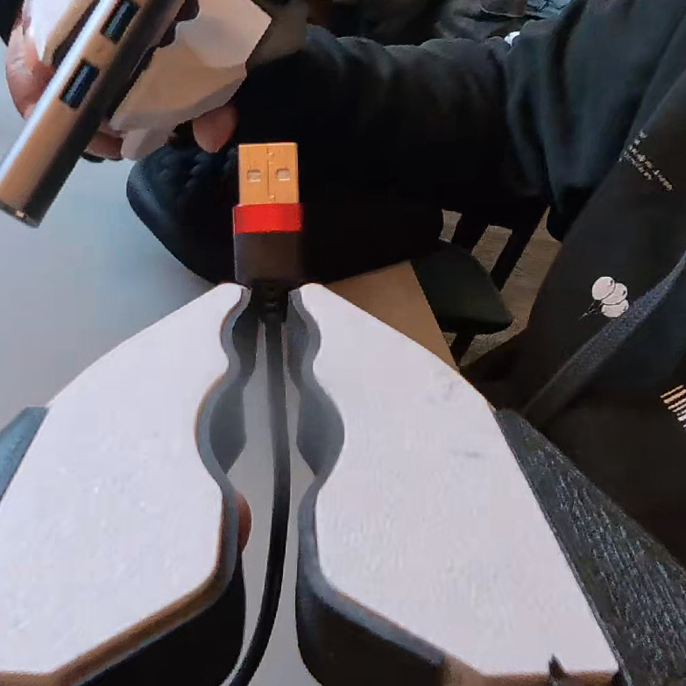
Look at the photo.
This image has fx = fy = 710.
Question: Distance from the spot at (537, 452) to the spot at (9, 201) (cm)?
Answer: 14.0cm.

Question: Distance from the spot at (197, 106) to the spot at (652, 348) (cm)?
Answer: 19.2cm.

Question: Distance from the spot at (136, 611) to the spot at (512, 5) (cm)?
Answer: 108.6cm.

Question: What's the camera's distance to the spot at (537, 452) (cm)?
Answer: 9.2cm.

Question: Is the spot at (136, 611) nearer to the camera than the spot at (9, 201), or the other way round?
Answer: The spot at (136, 611).

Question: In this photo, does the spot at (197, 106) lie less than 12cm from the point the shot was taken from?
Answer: Nope.

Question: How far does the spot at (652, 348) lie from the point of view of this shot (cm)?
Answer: 28.5cm.

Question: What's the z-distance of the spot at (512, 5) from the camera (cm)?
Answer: 100.4cm.

